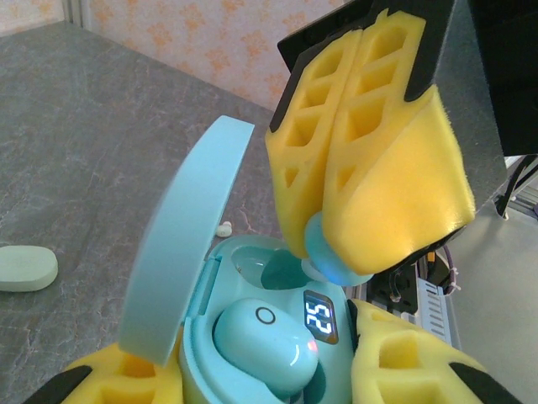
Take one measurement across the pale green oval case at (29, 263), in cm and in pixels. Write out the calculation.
Physical size ≈ 4.4 cm
Opposite edges: (29, 245), (29, 291)
Size in pixels = 291 − 245 = 46 px
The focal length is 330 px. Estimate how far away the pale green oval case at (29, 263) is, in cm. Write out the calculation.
Depth = focal length × physical size / size in pixels = 330 × 4.4 / 46 = 31.6 cm
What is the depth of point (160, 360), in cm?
6.2
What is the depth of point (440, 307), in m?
0.458
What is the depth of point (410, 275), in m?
0.478
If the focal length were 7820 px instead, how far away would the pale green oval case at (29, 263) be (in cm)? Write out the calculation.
Depth = focal length × physical size / size in pixels = 7820 × 4.4 / 46 = 748.0 cm
